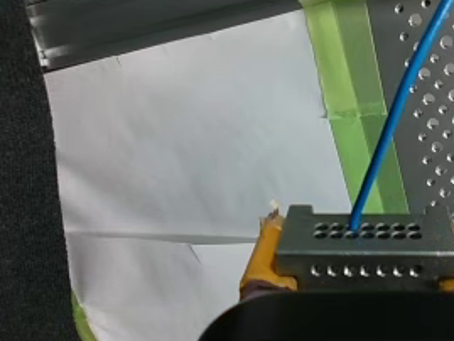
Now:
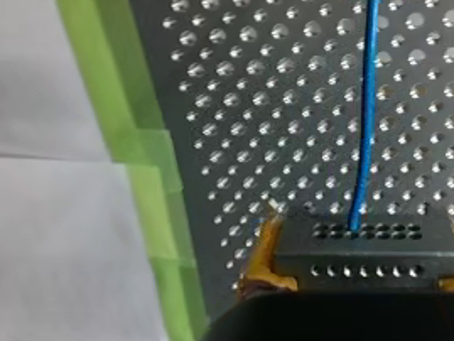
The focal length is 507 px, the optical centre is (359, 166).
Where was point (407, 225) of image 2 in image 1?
on the gripper
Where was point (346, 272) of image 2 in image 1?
moved
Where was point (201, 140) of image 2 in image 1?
hidden
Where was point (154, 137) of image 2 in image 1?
hidden
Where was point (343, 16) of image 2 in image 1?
out of view
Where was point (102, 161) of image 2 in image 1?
hidden
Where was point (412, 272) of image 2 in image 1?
moved
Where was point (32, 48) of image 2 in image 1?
[306, 161]
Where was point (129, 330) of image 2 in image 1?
out of view
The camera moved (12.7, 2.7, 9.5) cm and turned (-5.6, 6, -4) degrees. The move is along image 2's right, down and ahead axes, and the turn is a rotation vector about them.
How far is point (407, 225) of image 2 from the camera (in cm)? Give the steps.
Match in image 1: it moves with the camera, so can't triangulate
Depth ≈ 12.2 cm
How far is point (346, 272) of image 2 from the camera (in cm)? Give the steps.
Match in image 1: it moved, so can't triangulate
Depth ≈ 11.3 cm
